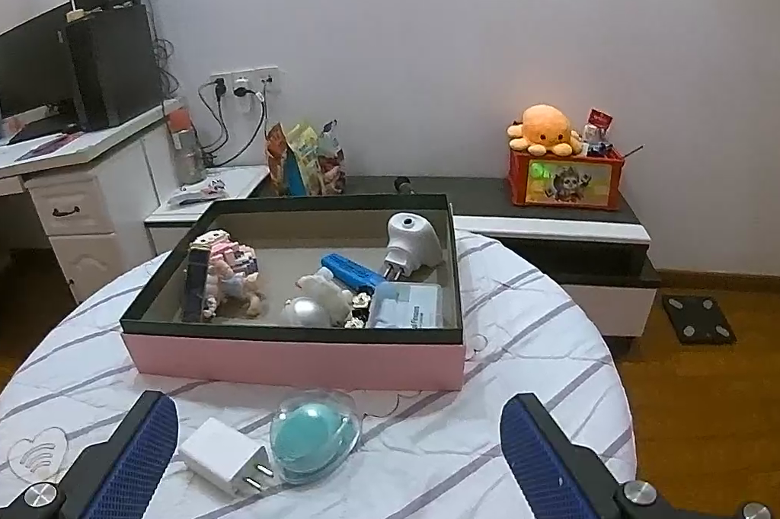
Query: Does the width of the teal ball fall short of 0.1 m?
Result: Yes.
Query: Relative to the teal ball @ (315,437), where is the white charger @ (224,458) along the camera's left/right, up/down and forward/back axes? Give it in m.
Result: 0.061 m to the left / 0.016 m down / 0.005 m back.
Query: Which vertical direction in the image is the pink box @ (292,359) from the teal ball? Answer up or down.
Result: Up.
